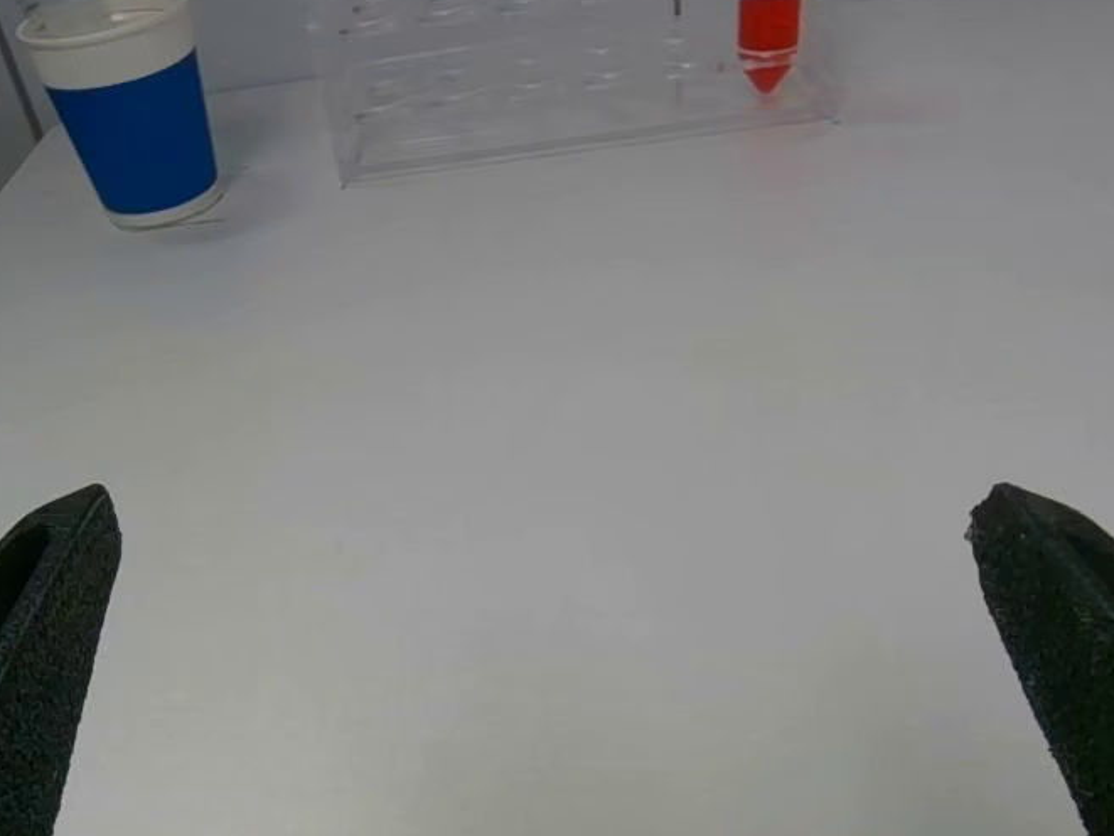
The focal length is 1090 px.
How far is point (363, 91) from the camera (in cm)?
54.2
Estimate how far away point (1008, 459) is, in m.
0.315
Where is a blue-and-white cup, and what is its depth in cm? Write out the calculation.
Position in the image: (110, 42)
Edge pixels: (63, 121), (203, 96)
Span in pixels = √((203 - 63)² + (121 - 96)²) = 142 px
Physical span ≈ 6.4 cm
Depth = focal length · physical span / span in pixels = 1090 · 6.4 / 142 = 49.1 cm
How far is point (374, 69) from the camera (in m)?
0.541
